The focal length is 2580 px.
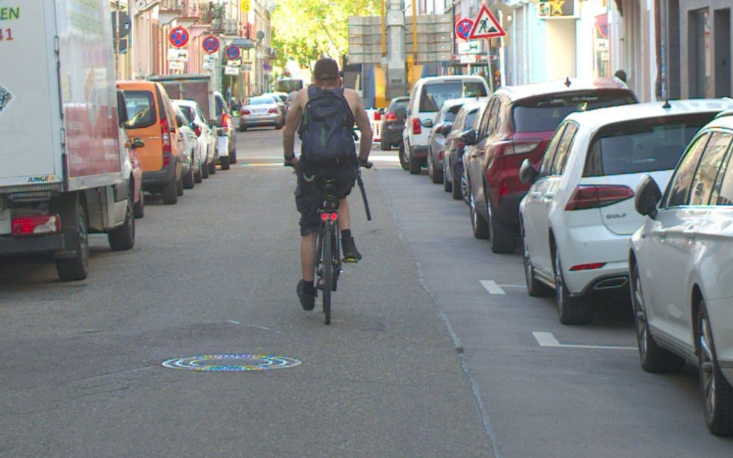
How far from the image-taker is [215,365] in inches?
552

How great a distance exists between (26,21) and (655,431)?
1039 centimetres

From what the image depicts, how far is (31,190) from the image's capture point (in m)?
21.1

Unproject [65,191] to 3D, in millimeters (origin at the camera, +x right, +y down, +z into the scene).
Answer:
(-2472, -308, 21109)

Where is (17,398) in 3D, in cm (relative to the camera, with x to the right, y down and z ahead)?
(-178, 86, 1315)

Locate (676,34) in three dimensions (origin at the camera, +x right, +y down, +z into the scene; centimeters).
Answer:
(533, -333, 4434)

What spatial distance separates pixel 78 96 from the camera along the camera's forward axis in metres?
21.0

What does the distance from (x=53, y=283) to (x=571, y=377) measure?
863 cm

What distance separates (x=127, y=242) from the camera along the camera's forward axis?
26954mm

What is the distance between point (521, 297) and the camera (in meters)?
19.4

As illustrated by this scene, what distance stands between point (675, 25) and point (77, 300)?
26.1m

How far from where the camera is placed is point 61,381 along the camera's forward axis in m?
13.9

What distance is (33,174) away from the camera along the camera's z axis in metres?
21.0

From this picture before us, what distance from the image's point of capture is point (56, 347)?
15.5 m

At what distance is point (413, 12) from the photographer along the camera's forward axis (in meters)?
77.7

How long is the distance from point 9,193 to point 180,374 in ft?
40.0
